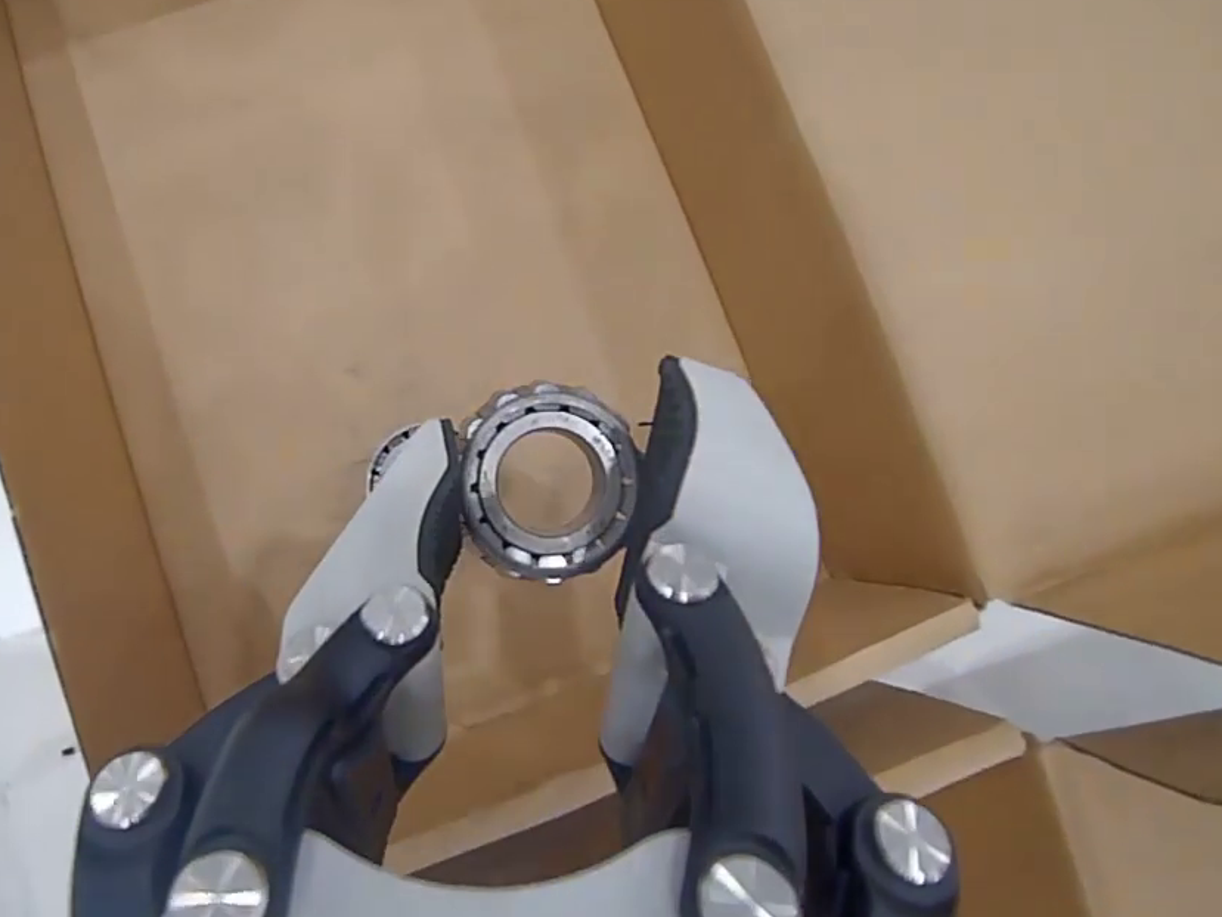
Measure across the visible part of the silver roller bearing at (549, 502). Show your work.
True span ≈ 3.3 cm
Edges: (549, 384), (549, 582)
Span in the image = 582 − 384 = 198 px
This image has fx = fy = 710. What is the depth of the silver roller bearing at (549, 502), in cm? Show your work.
Distance from the camera = focal length × true span ÷ span in the image = 710 × 3.3 ÷ 198 = 11.8 cm
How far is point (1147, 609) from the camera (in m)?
0.138
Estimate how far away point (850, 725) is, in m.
0.178
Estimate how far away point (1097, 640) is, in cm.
14.4
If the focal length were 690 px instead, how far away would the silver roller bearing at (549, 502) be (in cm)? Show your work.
Distance from the camera = focal length × true span ÷ span in the image = 690 × 3.3 ÷ 198 = 11.5 cm
